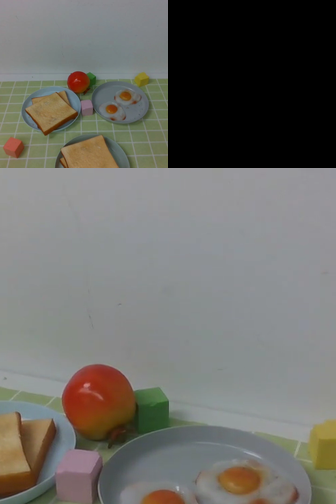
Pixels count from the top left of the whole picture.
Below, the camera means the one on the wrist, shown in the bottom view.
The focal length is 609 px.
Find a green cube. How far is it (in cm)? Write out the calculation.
Location: (151, 409)
Edges: (136, 412), (169, 408)
Size in pixels = sqrt((169 - 136)^2 + (412 - 408)^2) = 33 px
Physical size: about 3.5 cm
Distance = focal length * physical size / size in pixels = 609 * 3.5 / 33 = 64.6 cm
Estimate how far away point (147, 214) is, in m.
0.611
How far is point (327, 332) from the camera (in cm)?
59.3
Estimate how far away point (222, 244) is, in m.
0.595
